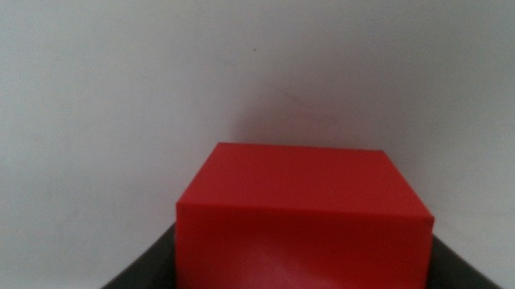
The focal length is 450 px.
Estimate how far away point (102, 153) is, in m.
0.15
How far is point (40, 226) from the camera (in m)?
0.16
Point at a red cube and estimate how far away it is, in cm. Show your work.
Location: (300, 227)
Edges: (176, 229), (431, 229)
Apparent size = 431 − 176 = 255 px
Real size ≈ 5.2 cm
Depth = focal length × real size / apparent size = 450 × 5.2 / 255 = 9.2 cm
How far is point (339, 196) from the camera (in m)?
0.10
